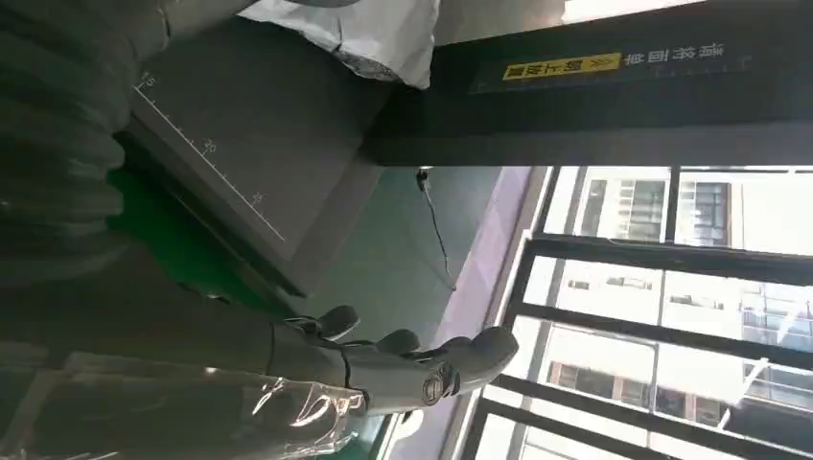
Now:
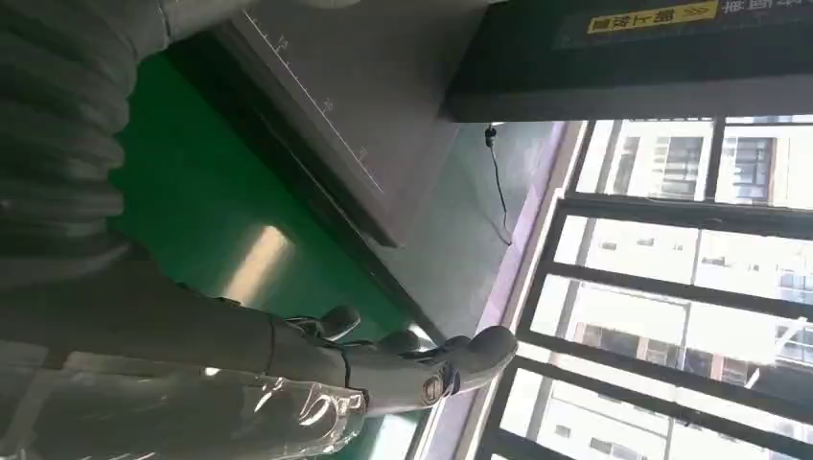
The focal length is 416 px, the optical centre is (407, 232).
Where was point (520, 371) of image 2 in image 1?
[490, 416]
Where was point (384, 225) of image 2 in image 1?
[287, 275]
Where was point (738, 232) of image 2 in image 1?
[701, 272]
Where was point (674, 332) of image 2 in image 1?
[645, 371]
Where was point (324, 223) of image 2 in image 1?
[230, 272]
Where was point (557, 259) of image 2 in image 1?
[526, 299]
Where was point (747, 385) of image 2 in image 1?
[719, 426]
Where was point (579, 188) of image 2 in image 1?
[547, 229]
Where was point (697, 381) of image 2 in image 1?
[670, 426]
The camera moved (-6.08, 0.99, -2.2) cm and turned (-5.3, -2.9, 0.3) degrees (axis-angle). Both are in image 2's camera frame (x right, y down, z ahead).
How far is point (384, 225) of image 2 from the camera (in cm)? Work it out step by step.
Match in image 1: (287, 275)
Lens distortion: small
With the camera's turn undone = (287, 275) rotated by (5.3, 2.9, -0.3) degrees = (310, 237)
Shift in x = 310 − 384 = -74 px
Pixels from centre = 310 − 407 = -97 px
Depth = (focal length × move right − pixels from centre × move ahead) / shift = (416 × (-6.08) − (-97) × (-2.2)) / (-74) = (-2529.28 − 213.4) / (-74) = -2742.68 / (-74) = 37.1 cm
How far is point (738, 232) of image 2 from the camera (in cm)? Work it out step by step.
Match in image 1: (701, 272)
Lens distortion: small
With the camera's turn undone = (701, 272) rotated by (5.3, 2.9, -0.3) degrees = (732, 233)
Shift in x = 732 − 738 = -6 px, too small to triangulate
Depth by eye ≈ 281.3 cm
